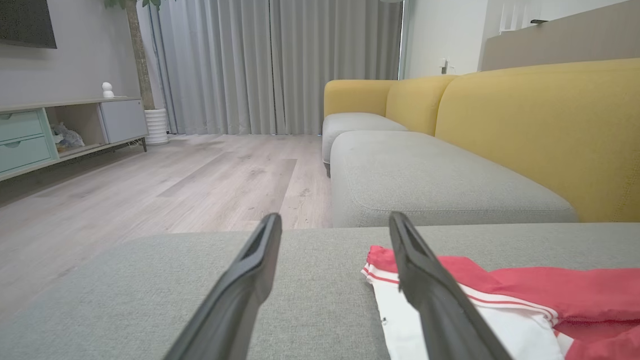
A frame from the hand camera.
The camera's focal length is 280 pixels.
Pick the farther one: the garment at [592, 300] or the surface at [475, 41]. I think the surface at [475, 41].
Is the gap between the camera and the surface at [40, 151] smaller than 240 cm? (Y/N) Y.
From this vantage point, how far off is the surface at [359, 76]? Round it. Somewhere near 350 cm.
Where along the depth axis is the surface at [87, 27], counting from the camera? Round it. 241 cm.
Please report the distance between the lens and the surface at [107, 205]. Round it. Depth: 145 cm.
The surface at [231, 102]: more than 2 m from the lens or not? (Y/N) Y.
